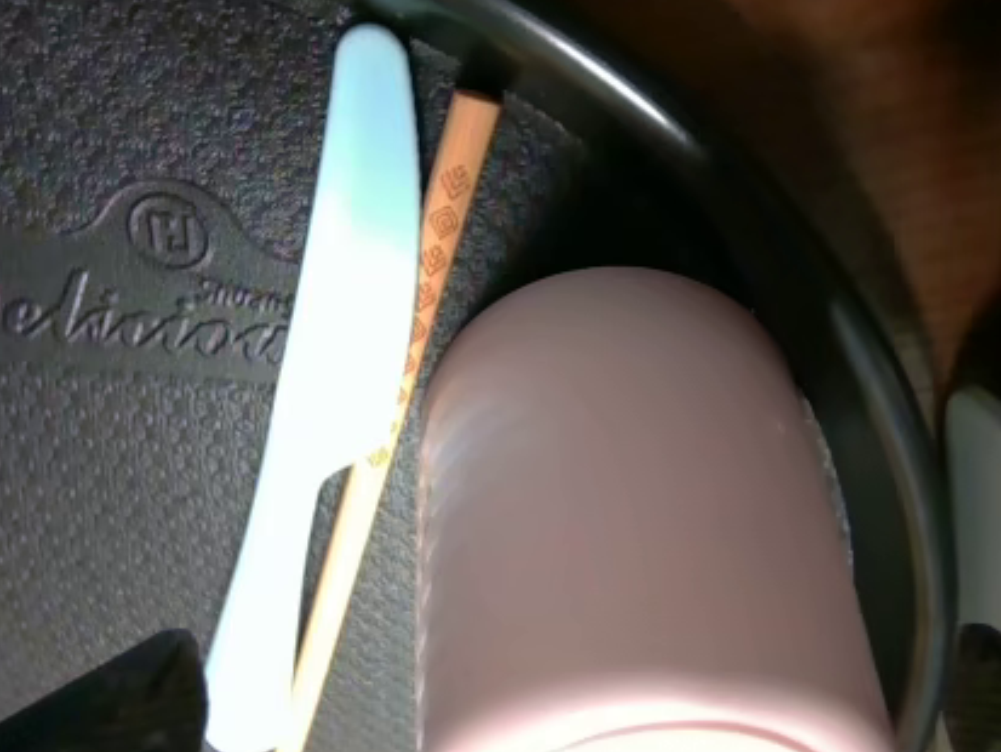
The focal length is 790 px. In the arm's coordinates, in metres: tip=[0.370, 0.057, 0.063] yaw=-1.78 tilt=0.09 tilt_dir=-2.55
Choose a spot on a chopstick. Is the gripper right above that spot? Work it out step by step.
Chopstick: at (473, 110)
Spot straight below the gripper: (575, 695)
Error right in the image ≈ -0.013 m
Error up in the image ≈ 0.058 m
Image right, in the arm's axes = (cos(yaw), sin(yaw)) = (cos(-1.78), sin(-1.78)) = (-0.208, -0.978)
Image up, in the arm's axes = (-sin(yaw), cos(yaw)) = (0.978, -0.208)
Move = error right × image right + error up × image up = -0.013 × (-0.208, -0.978) + 0.058 × (0.978, -0.208) = (0.059, 0.001) m
Goal = tip + move = (0.370, 0.057) + (0.059, 0.001) = (0.429, 0.058) m
Length of the move = √(0.059² + 0.001²) = 0.059 m
Lined up (within 0.02 m)? 0.059 ≥ 0.02, so no
